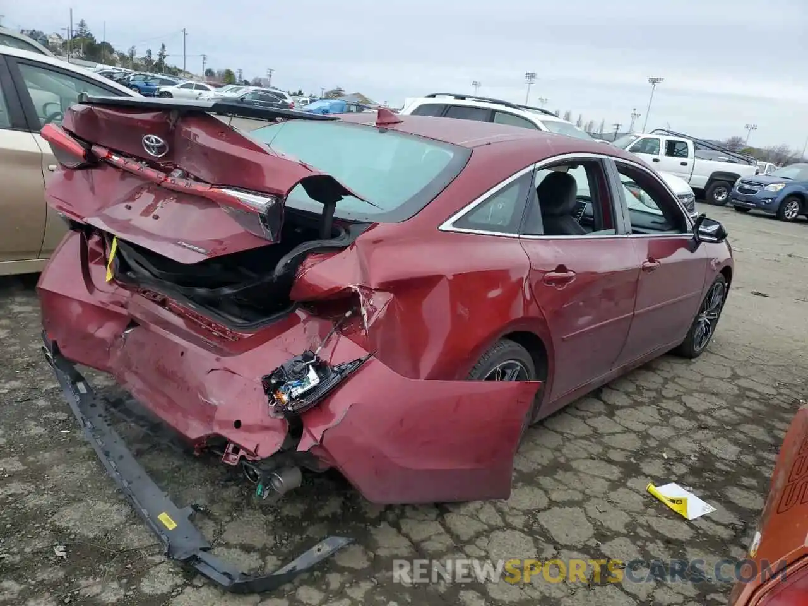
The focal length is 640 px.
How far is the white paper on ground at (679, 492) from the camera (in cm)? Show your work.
Edge pixels: (659, 485), (704, 515)
Physical size ≈ 25.7 cm
Size in the image = sqrt((704 - 659)^2 + (515 - 485)^2) = 54 px
Depth = focal length * physical size / size in the image = 640 * 25.7 / 54 = 304.6 cm
